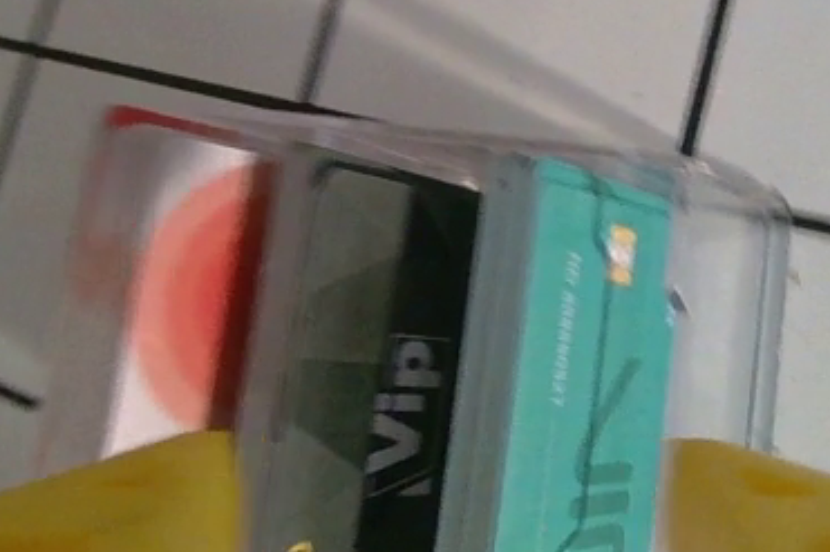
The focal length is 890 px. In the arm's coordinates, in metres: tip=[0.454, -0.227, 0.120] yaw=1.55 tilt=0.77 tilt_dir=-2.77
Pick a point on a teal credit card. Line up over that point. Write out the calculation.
Teal credit card: pixel (571, 526)
Where the gripper would land: (579, 440)
Offset right in the picture ≈ -0.003 m
Offset up in the picture ≈ -0.015 m
Picture right, in the arm's axes = (cos(yaw), sin(yaw)) = (cos(1.55), sin(1.55)) = (0.021, 1.000)
Picture up, in the arm's axes = (-sin(yaw), cos(yaw)) = (-1.000, 0.021)
Move = offset right × picture right + offset up × picture up = -0.003 × (0.021, 1.000) + (-0.015) × (-1.000, 0.021) = (0.015, -0.003) m
Goal = tip + move = (0.454, -0.227) + (0.015, -0.003) = (0.469, -0.230) m
Length of the move = √(0.015² + (-0.003)²) = 0.015 m
Lined up before moving (within 0.02 m)? 0.015 < 0.02, so yes
